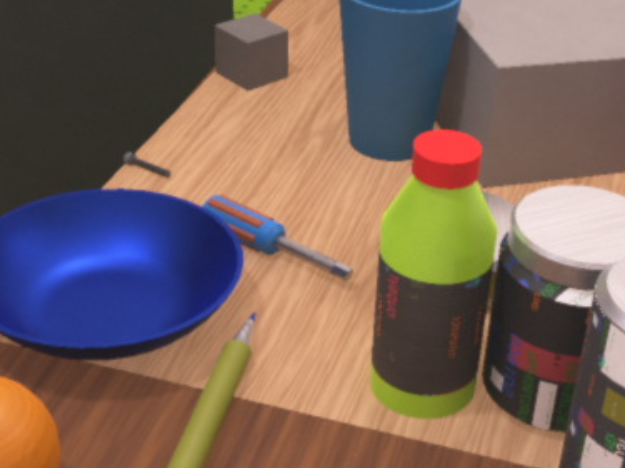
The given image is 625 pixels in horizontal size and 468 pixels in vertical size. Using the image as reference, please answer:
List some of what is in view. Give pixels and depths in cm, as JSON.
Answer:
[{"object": "bottle", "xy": [434, 282], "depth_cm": 52.6}, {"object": "marker", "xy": [204, 423], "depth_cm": 54.5}, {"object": "jar", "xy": [554, 293], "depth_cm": 51.9}]

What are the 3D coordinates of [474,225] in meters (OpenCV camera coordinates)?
(0.072, -0.004, 0.521)

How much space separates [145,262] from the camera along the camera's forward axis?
2.179 ft

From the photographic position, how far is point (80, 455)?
1.797 ft

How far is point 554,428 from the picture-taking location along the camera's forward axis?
1.824 ft

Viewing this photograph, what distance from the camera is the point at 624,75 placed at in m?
0.733

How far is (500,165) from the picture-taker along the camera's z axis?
74.7 centimetres

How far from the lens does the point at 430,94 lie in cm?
75.6

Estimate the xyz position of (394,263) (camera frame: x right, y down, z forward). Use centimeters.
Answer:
(3.7, 1.3, 53.3)

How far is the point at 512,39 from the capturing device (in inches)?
29.17

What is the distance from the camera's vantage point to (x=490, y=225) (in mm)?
531
